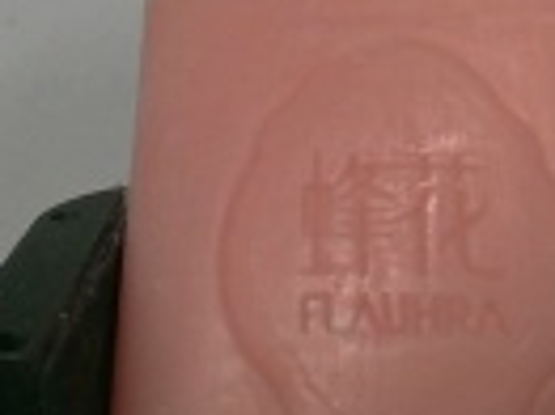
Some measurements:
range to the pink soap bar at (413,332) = 7.8 centimetres
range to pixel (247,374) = 7.8 centimetres
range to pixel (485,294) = 8.0 centimetres
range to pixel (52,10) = 15.6 centimetres
